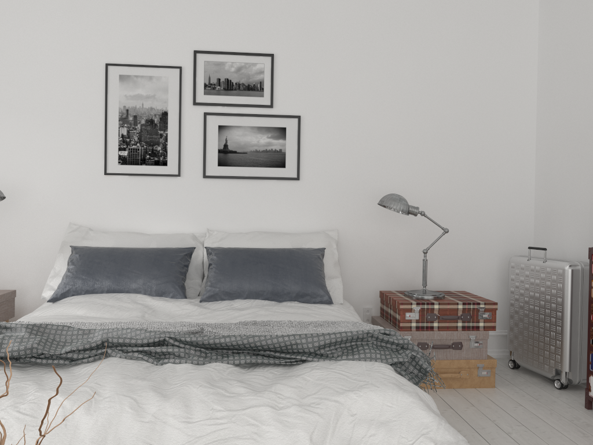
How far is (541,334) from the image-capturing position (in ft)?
11.3

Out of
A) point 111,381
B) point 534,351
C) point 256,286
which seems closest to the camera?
point 111,381

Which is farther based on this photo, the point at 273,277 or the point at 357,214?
the point at 357,214

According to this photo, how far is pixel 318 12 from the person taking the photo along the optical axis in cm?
388

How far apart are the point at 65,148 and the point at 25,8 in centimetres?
103

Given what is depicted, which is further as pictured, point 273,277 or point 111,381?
point 273,277

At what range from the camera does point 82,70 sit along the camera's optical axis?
3.73m

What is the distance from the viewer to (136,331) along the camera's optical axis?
6.86ft

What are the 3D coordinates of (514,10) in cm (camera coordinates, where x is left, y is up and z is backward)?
(-171, 166, -403)

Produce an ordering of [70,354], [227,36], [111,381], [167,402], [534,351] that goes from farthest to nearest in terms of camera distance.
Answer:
[227,36]
[534,351]
[70,354]
[111,381]
[167,402]

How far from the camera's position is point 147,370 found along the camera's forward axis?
6.12ft

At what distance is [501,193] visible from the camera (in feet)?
13.2

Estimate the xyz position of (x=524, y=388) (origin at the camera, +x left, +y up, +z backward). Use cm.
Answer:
(-147, -107, -331)

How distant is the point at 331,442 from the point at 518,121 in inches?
130

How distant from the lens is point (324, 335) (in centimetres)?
200

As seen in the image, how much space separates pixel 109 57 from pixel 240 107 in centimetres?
101

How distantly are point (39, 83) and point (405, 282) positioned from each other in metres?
3.09

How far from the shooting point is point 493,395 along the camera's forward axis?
3.17m

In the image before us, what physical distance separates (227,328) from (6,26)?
115 inches

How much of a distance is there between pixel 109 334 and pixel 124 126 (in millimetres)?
2062

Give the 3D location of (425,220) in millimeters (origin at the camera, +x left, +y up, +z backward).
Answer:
(-1000, 16, -3985)

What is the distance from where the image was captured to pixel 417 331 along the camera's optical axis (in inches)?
129

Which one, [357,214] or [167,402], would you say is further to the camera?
[357,214]
